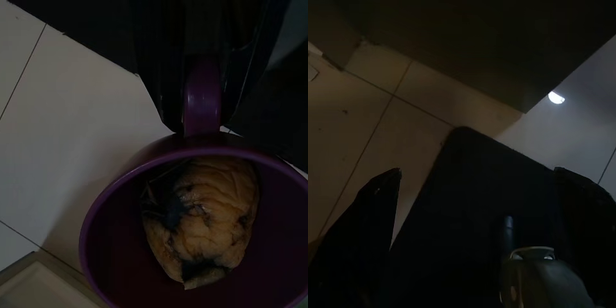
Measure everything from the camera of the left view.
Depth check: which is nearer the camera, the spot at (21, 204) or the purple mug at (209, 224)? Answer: purple mug at (209, 224)
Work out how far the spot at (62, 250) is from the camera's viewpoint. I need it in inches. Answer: 27.0
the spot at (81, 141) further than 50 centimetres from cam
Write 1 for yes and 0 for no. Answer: 1
